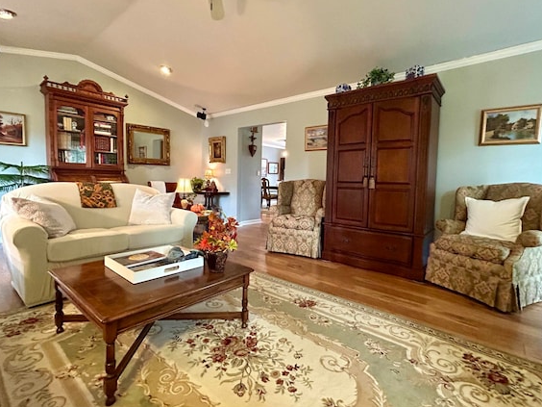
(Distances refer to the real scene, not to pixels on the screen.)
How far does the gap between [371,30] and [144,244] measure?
3228 millimetres

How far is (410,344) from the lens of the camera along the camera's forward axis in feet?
5.86

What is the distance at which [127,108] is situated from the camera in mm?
5253

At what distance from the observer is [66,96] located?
14.3 feet

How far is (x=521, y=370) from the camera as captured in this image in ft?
5.10

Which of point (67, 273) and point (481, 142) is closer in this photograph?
point (67, 273)

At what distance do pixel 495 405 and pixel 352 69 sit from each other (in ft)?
11.6

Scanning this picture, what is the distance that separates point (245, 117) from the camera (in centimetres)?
556

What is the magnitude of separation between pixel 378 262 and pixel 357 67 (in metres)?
2.43

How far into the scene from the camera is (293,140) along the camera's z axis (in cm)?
481

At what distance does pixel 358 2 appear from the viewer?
2.57m

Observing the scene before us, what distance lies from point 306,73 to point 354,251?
8.24 ft

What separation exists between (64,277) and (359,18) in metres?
3.27

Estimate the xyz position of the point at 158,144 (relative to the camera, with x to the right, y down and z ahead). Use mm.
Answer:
(-2282, -1190, 5709)

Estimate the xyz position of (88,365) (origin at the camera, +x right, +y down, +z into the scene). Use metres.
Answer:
(-0.97, 0.86, 1.54)

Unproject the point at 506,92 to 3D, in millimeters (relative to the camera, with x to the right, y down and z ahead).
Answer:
(2467, -1158, 2927)

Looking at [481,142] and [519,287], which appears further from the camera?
[481,142]

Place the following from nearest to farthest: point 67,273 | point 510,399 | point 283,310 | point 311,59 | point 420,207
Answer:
point 510,399, point 67,273, point 283,310, point 420,207, point 311,59

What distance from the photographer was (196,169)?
6398 millimetres

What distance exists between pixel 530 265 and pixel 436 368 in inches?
58.5

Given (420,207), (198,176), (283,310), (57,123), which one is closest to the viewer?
(283,310)

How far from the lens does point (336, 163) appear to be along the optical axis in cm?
348

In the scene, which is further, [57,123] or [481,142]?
[57,123]
